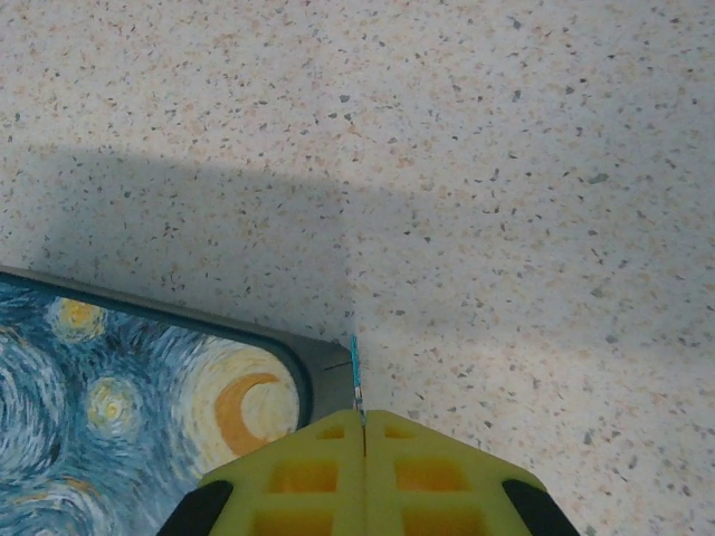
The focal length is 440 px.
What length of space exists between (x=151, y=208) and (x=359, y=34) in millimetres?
123

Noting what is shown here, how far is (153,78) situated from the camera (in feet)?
0.687

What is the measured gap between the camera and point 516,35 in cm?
18.1

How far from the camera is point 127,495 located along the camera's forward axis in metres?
0.103

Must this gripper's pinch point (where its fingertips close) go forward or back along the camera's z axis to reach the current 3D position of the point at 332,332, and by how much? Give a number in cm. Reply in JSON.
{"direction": "forward", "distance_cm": 8.4}

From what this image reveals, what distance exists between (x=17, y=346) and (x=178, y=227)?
9.3cm

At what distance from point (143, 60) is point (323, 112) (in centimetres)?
9.8

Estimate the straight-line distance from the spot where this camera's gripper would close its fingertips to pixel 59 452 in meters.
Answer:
0.079

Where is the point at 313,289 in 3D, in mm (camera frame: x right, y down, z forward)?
(-19, 7, 181)

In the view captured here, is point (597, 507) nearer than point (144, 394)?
No

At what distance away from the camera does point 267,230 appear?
188 millimetres

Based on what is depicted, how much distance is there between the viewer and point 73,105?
0.216 meters

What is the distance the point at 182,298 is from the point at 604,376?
6.74 inches

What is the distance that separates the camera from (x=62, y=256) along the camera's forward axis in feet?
0.670

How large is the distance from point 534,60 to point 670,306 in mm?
110

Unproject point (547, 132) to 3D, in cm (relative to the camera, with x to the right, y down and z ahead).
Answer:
(7.5, -5.6, 17.3)

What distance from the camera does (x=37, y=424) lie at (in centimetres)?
11.1

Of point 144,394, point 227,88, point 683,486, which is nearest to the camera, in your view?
point 144,394

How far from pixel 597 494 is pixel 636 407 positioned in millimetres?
34

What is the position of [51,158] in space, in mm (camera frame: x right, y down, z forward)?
(-151, -56, 213)

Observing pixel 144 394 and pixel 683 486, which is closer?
pixel 144 394

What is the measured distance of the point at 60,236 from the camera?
206 mm

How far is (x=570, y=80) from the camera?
0.573 feet

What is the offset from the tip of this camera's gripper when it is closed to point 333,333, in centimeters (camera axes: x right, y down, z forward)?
(-1.2, -1.0, 8.4)

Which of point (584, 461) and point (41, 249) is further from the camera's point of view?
point (41, 249)

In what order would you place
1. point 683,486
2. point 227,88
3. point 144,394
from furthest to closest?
point 227,88
point 683,486
point 144,394

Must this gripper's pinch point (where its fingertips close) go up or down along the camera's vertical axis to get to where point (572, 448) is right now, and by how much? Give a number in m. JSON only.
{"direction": "down", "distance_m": 0.029}
